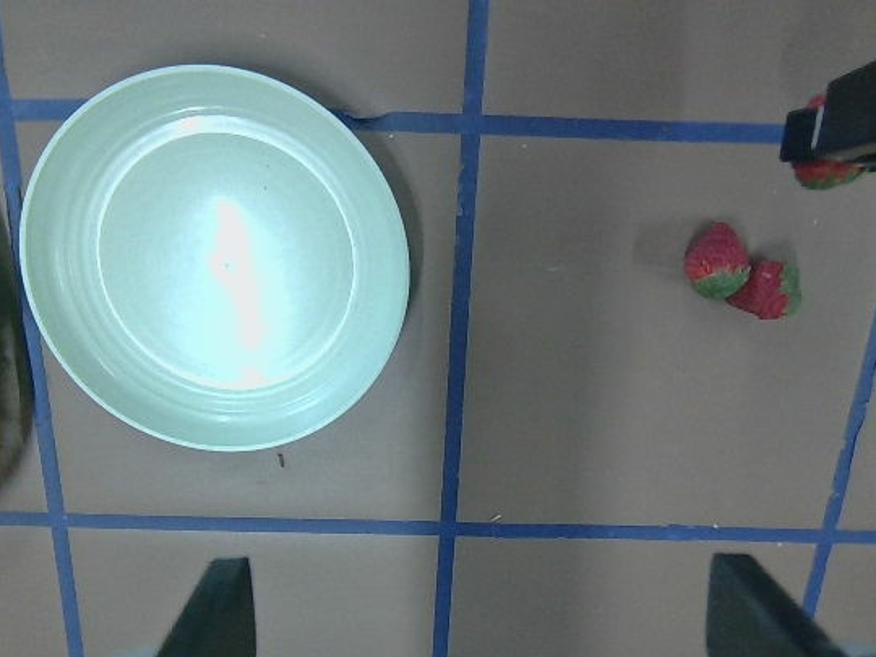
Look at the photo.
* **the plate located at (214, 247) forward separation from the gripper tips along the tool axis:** 25.6 centimeters
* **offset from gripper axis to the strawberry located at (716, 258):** 13.2 centimeters right / 5.5 centimeters up
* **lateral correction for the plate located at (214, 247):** Left
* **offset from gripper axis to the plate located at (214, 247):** 12.8 centimeters left / 6.1 centimeters up
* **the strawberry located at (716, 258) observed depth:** 38.8 centimeters
